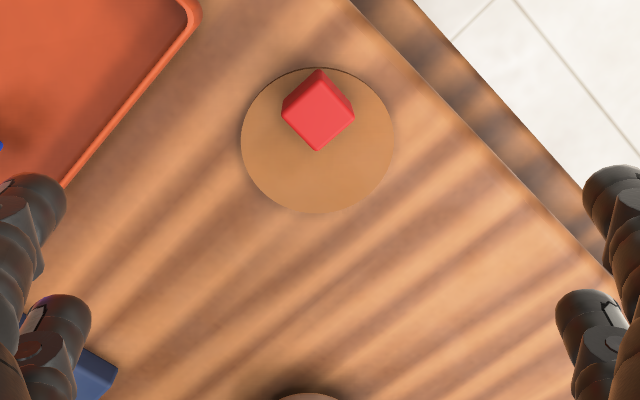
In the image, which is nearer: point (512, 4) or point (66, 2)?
point (66, 2)

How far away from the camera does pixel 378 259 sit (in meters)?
0.371

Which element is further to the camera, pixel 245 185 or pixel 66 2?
pixel 245 185

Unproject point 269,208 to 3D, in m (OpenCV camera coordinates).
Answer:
(-0.036, 0.006, 0.349)

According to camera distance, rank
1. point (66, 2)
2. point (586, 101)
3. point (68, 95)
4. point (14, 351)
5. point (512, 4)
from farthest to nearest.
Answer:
point (586, 101) → point (512, 4) → point (68, 95) → point (66, 2) → point (14, 351)

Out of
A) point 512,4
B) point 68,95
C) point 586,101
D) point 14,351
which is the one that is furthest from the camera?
point 586,101

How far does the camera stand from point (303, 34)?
29.8 cm

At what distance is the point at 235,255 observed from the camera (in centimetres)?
36.6

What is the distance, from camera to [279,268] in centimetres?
37.2

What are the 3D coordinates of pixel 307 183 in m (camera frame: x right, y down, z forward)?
(-0.008, -0.011, 0.336)

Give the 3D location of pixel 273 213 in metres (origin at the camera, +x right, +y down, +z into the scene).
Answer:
(-0.033, 0.010, 0.351)

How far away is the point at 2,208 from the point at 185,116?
0.222 meters

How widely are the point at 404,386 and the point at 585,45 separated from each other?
0.929 m

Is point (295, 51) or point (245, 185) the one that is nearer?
point (295, 51)

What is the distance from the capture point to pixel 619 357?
70mm

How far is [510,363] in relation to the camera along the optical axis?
0.422 m

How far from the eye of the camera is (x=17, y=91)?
0.305 metres

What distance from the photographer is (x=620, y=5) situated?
1.017 meters

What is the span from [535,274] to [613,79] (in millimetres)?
909

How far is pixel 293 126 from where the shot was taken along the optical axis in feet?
0.935

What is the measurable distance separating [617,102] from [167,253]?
1106mm

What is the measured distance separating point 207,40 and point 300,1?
0.060 m

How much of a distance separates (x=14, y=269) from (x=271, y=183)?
0.813 feet
